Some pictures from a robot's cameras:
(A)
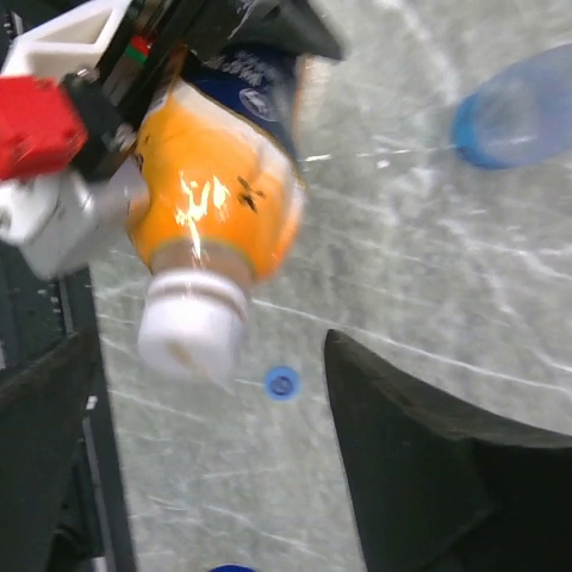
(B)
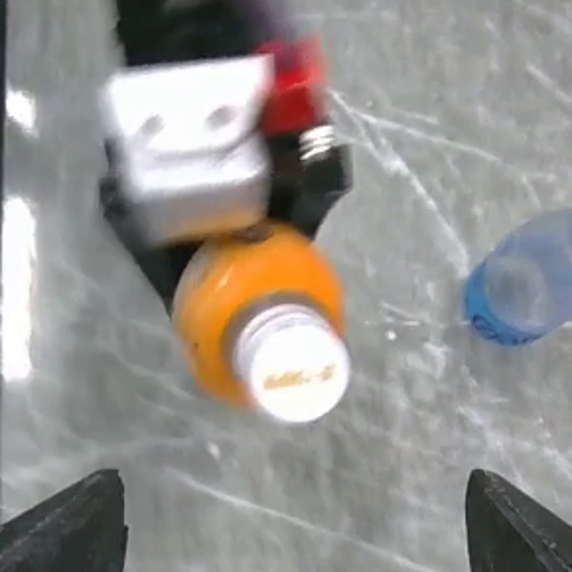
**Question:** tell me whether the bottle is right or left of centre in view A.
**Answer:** right

